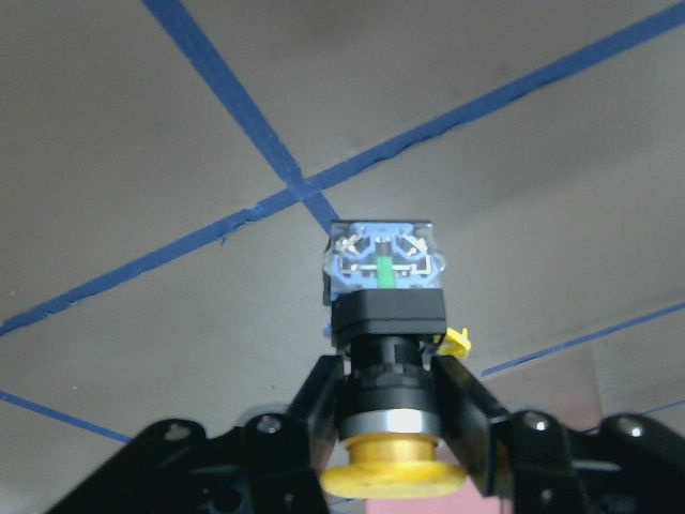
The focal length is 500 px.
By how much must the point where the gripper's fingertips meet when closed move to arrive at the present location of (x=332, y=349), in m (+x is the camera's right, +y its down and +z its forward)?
(-0.024, 0.024, 0.172)

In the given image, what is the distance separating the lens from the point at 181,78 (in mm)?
176

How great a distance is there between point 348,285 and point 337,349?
20 mm

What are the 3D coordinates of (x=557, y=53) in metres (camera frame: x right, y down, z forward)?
(0.079, -0.077, 0.191)

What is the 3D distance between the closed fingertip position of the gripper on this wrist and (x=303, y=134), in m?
0.101

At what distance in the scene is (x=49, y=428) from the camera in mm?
352

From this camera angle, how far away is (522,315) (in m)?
0.335

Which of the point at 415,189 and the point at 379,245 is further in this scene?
the point at 415,189

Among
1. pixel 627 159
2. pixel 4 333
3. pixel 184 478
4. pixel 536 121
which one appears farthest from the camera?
pixel 4 333

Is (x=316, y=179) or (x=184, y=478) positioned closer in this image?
(x=184, y=478)

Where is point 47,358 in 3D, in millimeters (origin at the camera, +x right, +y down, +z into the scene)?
(-175, 59, 288)

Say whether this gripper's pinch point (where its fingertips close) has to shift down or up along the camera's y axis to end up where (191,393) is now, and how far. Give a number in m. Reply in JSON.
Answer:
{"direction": "down", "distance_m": 0.057}

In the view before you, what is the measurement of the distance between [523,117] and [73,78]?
0.567 feet

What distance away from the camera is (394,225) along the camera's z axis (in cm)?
15.9

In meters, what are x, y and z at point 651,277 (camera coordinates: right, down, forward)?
(0.196, 0.015, 0.326)

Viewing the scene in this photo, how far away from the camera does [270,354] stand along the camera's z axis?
0.323m

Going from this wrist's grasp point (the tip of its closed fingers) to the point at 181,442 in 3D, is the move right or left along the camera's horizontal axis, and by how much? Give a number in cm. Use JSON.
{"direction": "left", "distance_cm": 4.6}

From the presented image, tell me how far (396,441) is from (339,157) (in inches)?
4.86

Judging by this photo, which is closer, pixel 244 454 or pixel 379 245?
pixel 244 454

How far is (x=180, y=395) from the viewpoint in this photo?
344 mm

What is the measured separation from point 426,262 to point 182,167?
0.112 meters

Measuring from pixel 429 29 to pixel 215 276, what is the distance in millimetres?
156

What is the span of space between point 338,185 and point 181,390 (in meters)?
0.201

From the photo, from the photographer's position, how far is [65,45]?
0.161 metres

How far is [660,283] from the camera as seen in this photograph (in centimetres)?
33.2

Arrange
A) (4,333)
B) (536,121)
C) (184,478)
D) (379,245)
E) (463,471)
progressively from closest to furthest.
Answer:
(184,478), (463,471), (379,245), (536,121), (4,333)

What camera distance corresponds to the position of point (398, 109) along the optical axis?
199 millimetres
